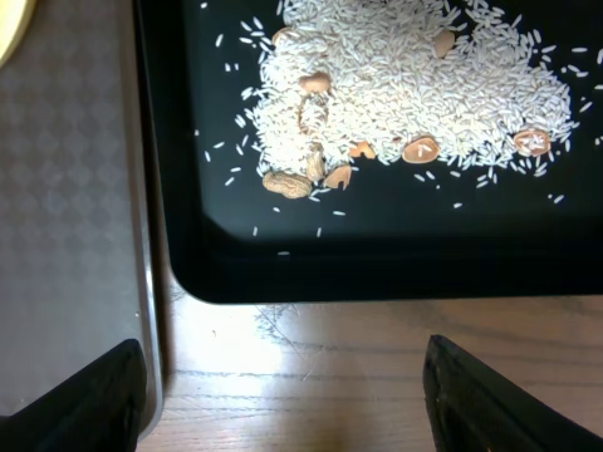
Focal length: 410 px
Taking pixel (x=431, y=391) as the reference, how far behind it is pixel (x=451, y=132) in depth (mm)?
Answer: 138 mm.
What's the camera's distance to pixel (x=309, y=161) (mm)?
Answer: 225 mm.
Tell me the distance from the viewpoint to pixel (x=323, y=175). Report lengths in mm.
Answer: 232 mm.
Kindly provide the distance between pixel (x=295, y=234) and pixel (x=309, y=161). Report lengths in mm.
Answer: 44 mm.
